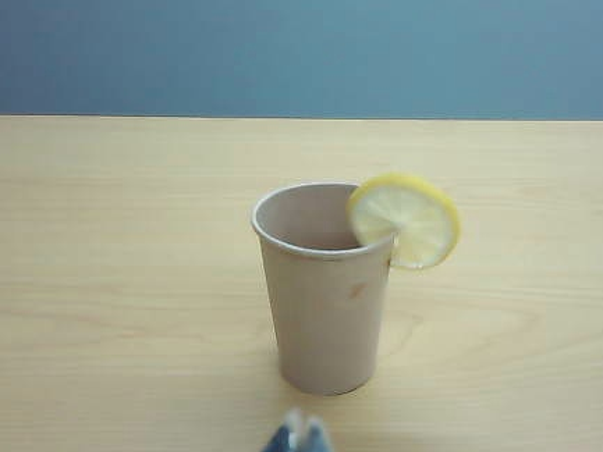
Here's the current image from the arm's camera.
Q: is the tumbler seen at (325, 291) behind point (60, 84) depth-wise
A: no
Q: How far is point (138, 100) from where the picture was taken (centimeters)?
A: The depth is 73.7 cm.
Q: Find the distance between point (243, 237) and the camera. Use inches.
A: Roughly 19.2 in.
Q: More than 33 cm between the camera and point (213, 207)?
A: yes
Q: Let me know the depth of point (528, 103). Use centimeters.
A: Looks like 69.8 cm.
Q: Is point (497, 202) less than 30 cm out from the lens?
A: no
